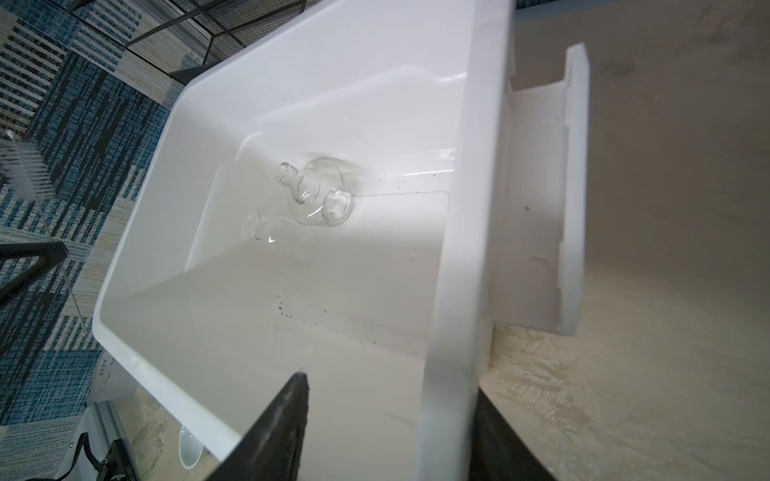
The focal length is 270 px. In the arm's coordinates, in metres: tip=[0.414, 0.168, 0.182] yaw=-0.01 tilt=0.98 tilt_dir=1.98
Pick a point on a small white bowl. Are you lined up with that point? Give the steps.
Small white bowl: pixel (191, 459)
Where the gripper would land, going straight down: (480, 373)
Error right in the image ~ -0.374 m
Error up in the image ~ -0.102 m
Image right, in the arm's axes = (cos(yaw), sin(yaw)) = (cos(-0.01), sin(-0.01)) = (1.000, -0.010)
Image up, in the arm's axes = (-sin(yaw), cos(yaw)) = (0.010, 1.000)
Move = error right * image right + error up * image up = -0.374 * (1.000, -0.010) + (-0.102) * (0.010, 1.000) = (-0.375, -0.098) m
Goal = tip + move = (0.414, 0.168) + (-0.375, -0.098) = (0.039, 0.070) m
Length of the move = sqrt((-0.375)**2 + (-0.098)**2) = 0.388 m
Lined up (within 0.02 m)? 0.388 >= 0.02, so no
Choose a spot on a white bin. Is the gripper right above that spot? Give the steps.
White bin: pixel (375, 84)
Where the gripper would land, going straight down: (480, 373)
Error right in the image ~ -0.023 m
Error up in the image ~ 0.191 m
Image right, in the arm's axes = (cos(yaw), sin(yaw)) = (cos(-0.01), sin(-0.01)) = (1.000, -0.010)
Image up, in the arm's axes = (-sin(yaw), cos(yaw)) = (0.010, 1.000)
Move = error right * image right + error up * image up = -0.023 * (1.000, -0.010) + 0.191 * (0.010, 1.000) = (-0.021, 0.191) m
Goal = tip + move = (0.414, 0.168) + (-0.021, 0.191) = (0.393, 0.359) m
Length of the move = sqrt((-0.021)**2 + 0.191**2) = 0.192 m
Lined up (within 0.02 m)? 0.192 >= 0.02, so no
